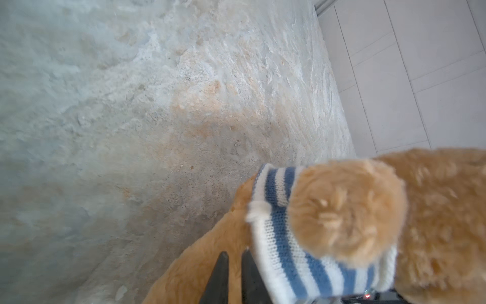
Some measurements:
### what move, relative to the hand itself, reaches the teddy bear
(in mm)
The fingertips will meet the teddy bear after a gripper-frame move of 116 mm right, 28 mm up and 17 mm forward.

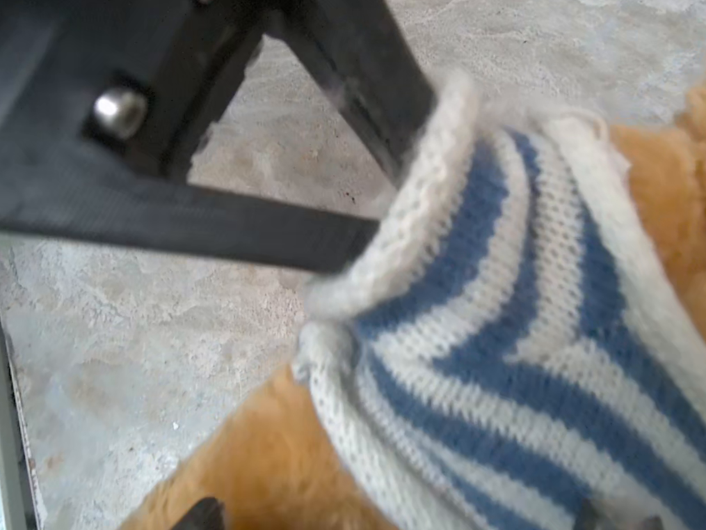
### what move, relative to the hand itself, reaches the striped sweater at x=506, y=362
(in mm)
The fingertips will meet the striped sweater after a gripper-frame move of 21 mm right, 36 mm up and 2 mm forward.

